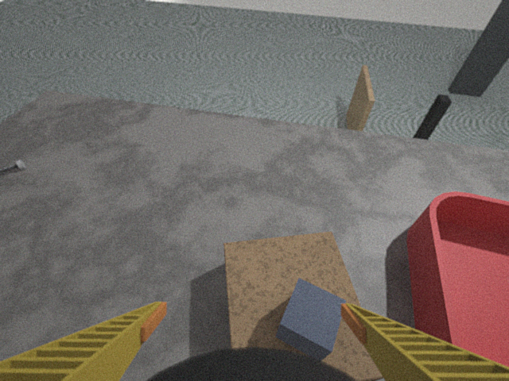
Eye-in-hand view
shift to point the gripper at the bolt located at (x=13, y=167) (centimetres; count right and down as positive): [-30.6, -9.4]
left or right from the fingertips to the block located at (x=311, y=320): right
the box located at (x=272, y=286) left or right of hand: right
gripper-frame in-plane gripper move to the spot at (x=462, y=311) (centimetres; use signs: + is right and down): [18.8, 4.8]
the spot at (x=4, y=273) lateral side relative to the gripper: left
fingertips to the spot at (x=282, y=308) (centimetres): 7.9
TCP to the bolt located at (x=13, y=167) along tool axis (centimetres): 20.3
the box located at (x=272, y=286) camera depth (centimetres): 21.3
